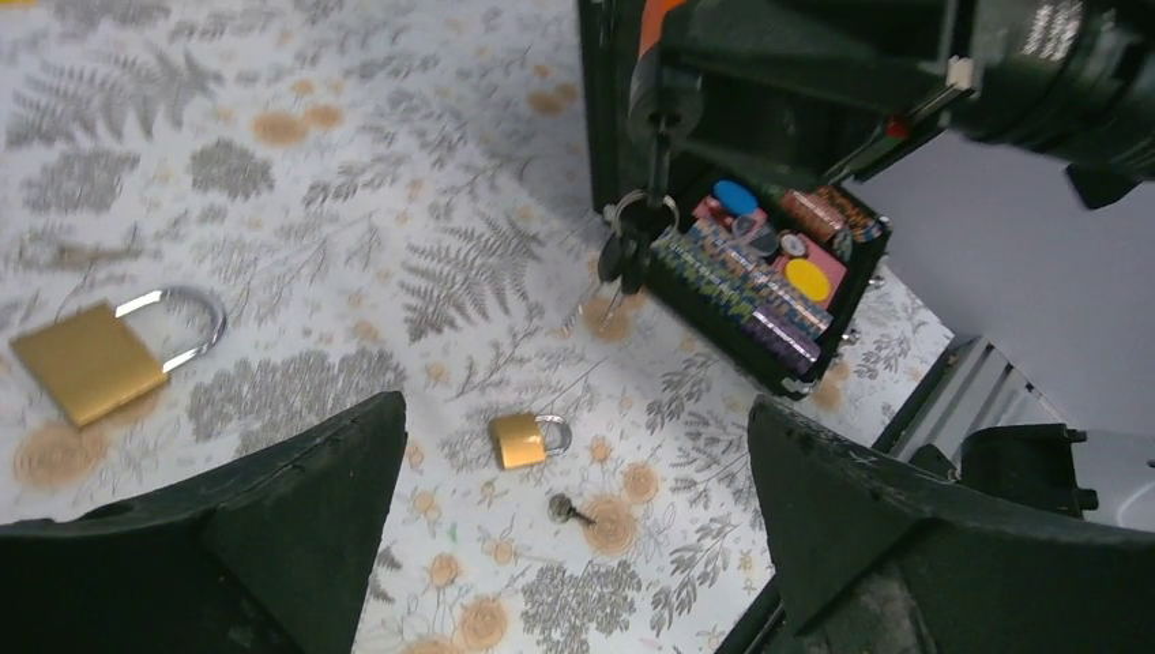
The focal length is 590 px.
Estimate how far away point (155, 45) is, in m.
0.482
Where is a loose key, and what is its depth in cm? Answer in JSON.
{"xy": [565, 510], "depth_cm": 40.3}
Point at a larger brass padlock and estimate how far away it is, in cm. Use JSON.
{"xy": [87, 361], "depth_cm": 33.4}
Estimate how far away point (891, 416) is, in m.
0.563
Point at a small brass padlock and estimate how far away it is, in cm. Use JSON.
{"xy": [518, 439], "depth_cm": 40.5}
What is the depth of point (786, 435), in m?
0.122
